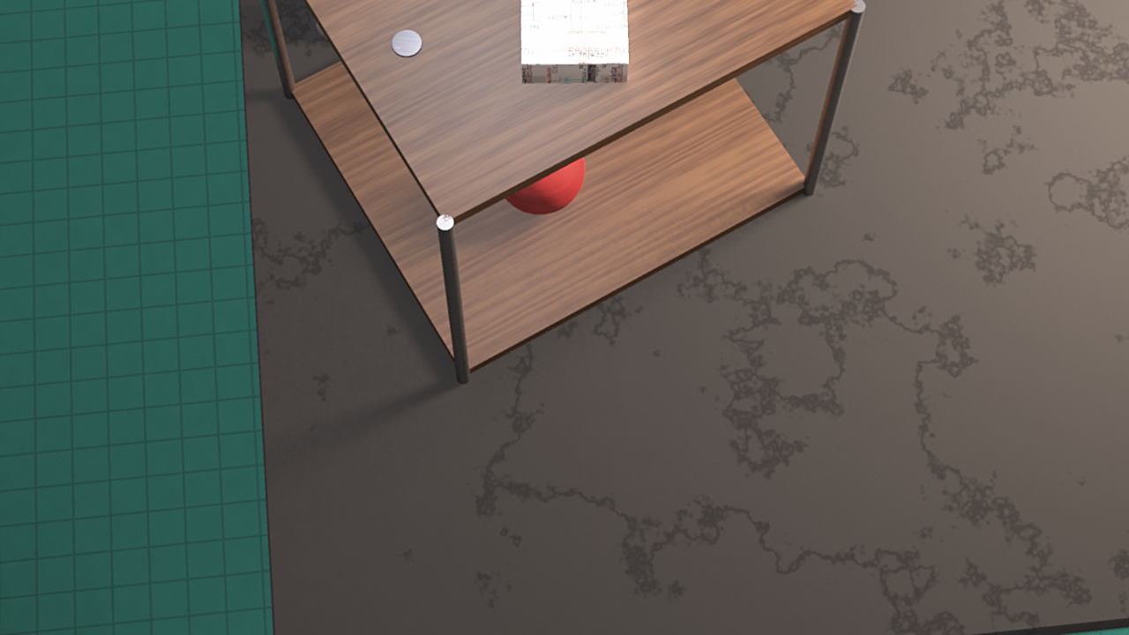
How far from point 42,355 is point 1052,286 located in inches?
56.77

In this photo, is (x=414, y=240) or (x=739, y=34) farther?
(x=414, y=240)

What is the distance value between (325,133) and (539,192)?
0.215m

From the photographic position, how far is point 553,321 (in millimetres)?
1706

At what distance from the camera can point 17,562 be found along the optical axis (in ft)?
8.363

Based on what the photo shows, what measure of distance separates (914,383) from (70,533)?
1.283m

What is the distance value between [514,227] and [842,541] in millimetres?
387

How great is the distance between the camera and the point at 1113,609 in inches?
64.05

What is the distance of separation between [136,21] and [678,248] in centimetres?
136.6

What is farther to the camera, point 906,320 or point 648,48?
point 906,320

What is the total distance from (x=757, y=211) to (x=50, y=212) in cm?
131.3

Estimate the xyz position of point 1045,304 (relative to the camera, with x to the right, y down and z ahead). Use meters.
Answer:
(0.412, -0.011, 1.728)

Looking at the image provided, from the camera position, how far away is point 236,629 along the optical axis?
99.13 inches

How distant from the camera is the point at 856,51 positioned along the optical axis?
182.1 centimetres

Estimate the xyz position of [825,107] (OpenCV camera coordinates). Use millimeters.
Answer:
(209, -169, 1620)

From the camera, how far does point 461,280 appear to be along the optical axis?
172.0cm

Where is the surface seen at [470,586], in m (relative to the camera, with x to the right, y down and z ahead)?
(-0.076, 0.217, 1.632)

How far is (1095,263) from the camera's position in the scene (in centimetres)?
174.3

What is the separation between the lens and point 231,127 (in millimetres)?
2785

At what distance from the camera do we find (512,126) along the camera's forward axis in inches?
56.76

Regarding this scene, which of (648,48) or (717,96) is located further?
(717,96)
